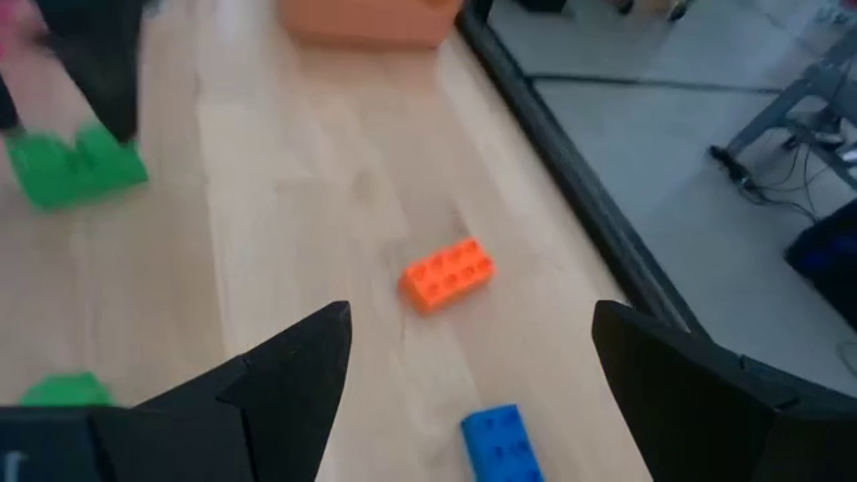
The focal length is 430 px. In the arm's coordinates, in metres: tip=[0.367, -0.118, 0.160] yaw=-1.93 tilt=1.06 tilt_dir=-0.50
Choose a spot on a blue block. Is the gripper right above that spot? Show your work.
Blue block: at (504, 461)
Going straight down, the gripper lands at: (373, 461)
Gap right in the picture ≈ 0.068 m
Gap up in the picture ≈ 0.000 m
Picture right, in the arm's axes = (cos(yaw), sin(yaw)) = (cos(-1.93), sin(-1.93)) = (-0.352, -0.936)
Picture up, in the arm's axes = (-sin(yaw), cos(yaw)) = (0.936, -0.352)
Move = gap right × picture right + gap up × picture up = 0.068 × (-0.352, -0.936) + 0.000 × (0.936, -0.352) = (-0.024, -0.064) m
Target = tip + move = (0.367, -0.118) + (-0.024, -0.064) = (0.343, -0.182) m
Distance to move = √((-0.024)² + (-0.064)²) = 0.068 m
Lined up (within 0.02 m)? 0.068 ≥ 0.02, so no
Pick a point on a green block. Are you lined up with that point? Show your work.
Green block: at (63, 390)
Going straight down, the gripper lands at: (373, 461)
Gap right in the picture ≈ -0.141 m
Gap up in the picture ≈ 0.010 m
Picture right, in the arm's axes = (cos(yaw), sin(yaw)) = (cos(-1.93), sin(-1.93)) = (-0.352, -0.936)
Picture up, in the arm's axes = (-sin(yaw), cos(yaw)) = (0.936, -0.352)
Move = gap right × picture right + gap up × picture up = -0.141 × (-0.352, -0.936) + 0.010 × (0.936, -0.352) = (0.059, 0.128) m
Target = tip + move = (0.367, -0.118) + (0.059, 0.128) = (0.426, 0.010) m
Distance to move = √(0.059² + 0.128²) = 0.141 m
Lined up (within 0.02 m)? 0.141 ≥ 0.02, so no
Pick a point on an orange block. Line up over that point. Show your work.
Orange block: at (457, 269)
Going straight down, the gripper lands at: (373, 461)
Gap right in the picture ≈ 0.043 m
Gap up in the picture ≈ 0.118 m
Picture right, in the arm's axes = (cos(yaw), sin(yaw)) = (cos(-1.93), sin(-1.93)) = (-0.352, -0.936)
Picture up, in the arm's axes = (-sin(yaw), cos(yaw)) = (0.936, -0.352)
Move = gap right × picture right + gap up × picture up = 0.043 × (-0.352, -0.936) + 0.118 × (0.936, -0.352) = (0.095, -0.082) m
Target = tip + move = (0.367, -0.118) + (0.095, -0.082) = (0.462, -0.200) m
Distance to move = √(0.095² + (-0.082)²) = 0.125 m
Lined up before the move (within 0.02 m)? 0.125 ≥ 0.02, so no
